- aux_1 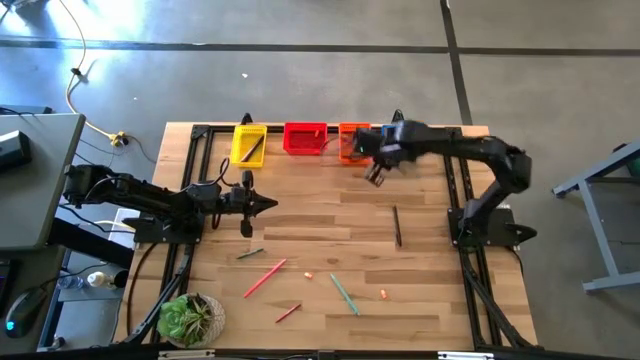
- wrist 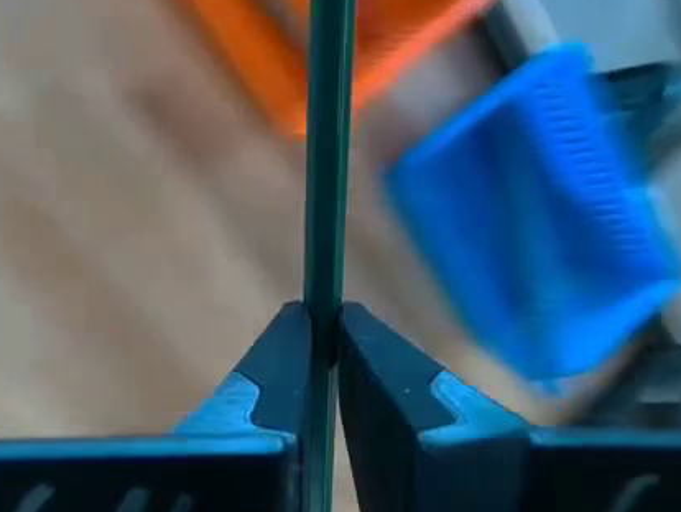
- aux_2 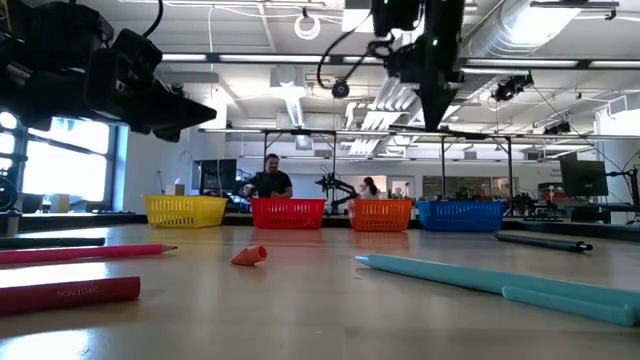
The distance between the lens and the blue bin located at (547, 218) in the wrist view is 0.329 m.
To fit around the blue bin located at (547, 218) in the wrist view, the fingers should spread 0.122 m.
